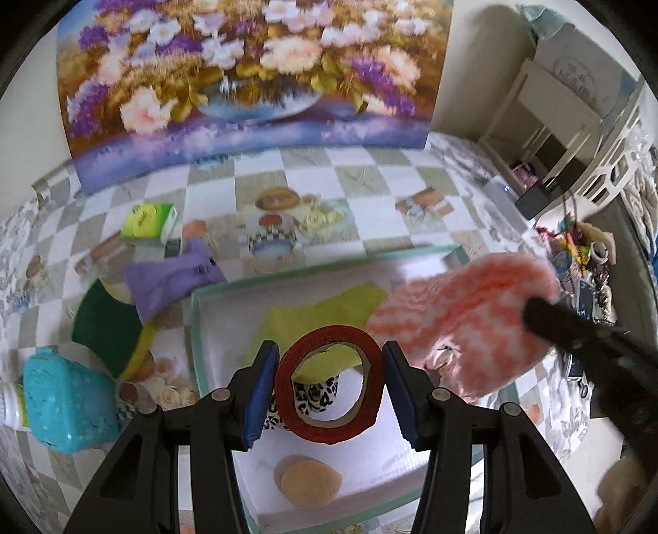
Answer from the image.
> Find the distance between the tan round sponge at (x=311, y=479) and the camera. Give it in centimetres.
About 16.2 centimetres.
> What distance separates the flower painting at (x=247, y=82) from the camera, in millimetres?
About 236 millimetres.
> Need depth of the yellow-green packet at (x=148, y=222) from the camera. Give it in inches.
About 8.8 inches.
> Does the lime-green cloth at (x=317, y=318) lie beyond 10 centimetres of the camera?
Yes.
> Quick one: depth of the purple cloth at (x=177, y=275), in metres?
About 0.196 metres.
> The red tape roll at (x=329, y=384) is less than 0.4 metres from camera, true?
Yes.
